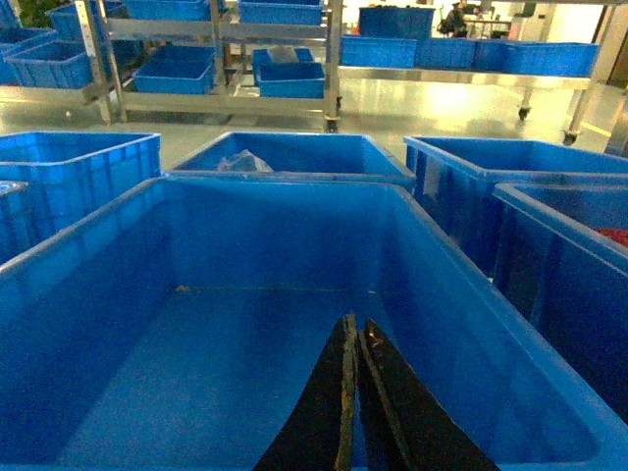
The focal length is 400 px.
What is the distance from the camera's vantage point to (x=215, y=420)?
352mm

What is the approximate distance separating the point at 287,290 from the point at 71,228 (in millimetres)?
283

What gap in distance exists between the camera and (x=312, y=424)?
65mm

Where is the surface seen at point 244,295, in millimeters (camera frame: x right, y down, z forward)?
(-105, 68, 533)

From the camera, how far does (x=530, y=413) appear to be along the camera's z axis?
189 millimetres

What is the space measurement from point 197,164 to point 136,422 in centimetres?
41.9

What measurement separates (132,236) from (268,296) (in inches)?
7.39

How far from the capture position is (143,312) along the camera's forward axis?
44.9cm

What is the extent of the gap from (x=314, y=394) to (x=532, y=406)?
0.161 m

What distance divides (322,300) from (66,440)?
0.304 meters

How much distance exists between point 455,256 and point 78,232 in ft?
0.995

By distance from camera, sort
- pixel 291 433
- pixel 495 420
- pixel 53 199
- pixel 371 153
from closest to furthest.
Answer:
pixel 291 433, pixel 495 420, pixel 53 199, pixel 371 153

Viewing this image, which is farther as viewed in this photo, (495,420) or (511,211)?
(511,211)

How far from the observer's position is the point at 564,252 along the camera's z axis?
1.267 feet

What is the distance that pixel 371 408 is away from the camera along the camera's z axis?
3.12 inches

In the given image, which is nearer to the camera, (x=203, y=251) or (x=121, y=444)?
(x=121, y=444)

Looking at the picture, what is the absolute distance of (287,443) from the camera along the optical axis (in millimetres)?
62

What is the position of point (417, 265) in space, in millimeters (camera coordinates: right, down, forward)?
(89, 20, 377)

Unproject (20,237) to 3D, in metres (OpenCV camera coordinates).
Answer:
(-0.347, -0.008, 0.452)

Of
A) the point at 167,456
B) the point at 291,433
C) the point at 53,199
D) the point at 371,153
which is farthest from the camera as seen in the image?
the point at 371,153

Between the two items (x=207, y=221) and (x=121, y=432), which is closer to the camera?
(x=121, y=432)

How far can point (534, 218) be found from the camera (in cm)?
42.4

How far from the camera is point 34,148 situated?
0.926 metres
